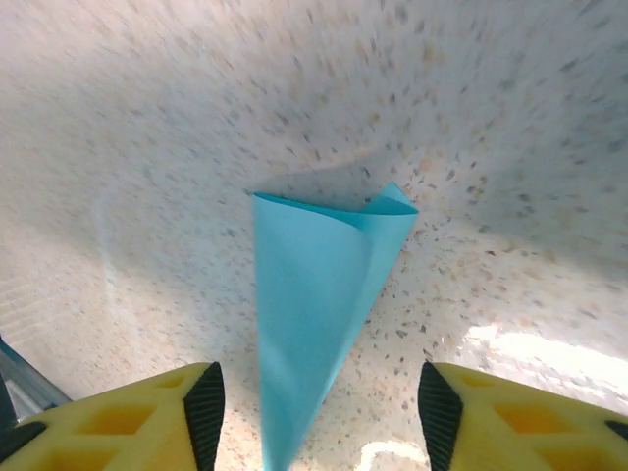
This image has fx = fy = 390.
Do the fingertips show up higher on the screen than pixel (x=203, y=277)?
no
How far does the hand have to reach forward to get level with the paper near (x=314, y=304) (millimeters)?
72 mm
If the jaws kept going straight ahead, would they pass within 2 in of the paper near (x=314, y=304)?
yes
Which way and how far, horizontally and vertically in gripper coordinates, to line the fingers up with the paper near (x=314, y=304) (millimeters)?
left by 2 mm, down by 29 mm
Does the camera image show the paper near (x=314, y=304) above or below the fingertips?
above
